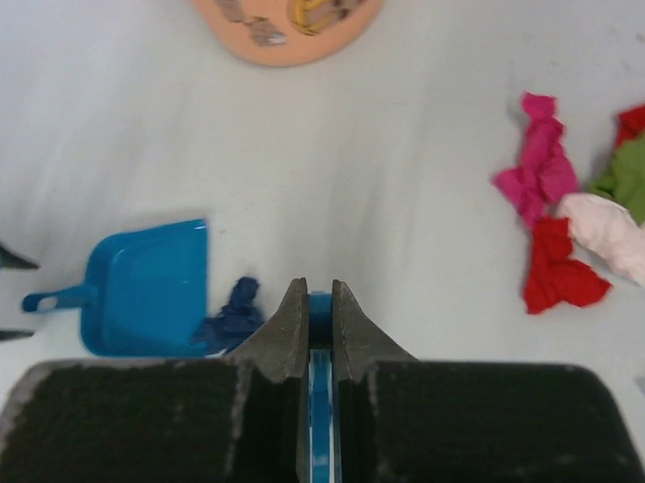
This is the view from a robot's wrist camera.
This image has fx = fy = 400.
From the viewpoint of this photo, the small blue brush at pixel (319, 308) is 11.2 cm away.
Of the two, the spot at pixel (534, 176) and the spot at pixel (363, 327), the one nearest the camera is the spot at pixel (363, 327).
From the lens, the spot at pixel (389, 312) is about 31.3 cm away.
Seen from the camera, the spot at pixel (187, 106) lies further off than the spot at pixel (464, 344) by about 13.1 cm.
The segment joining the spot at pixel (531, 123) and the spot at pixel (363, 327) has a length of 29.7 cm.
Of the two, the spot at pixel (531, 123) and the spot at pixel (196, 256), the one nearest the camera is the spot at pixel (531, 123).
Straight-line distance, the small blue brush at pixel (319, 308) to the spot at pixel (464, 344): 21.9 cm.
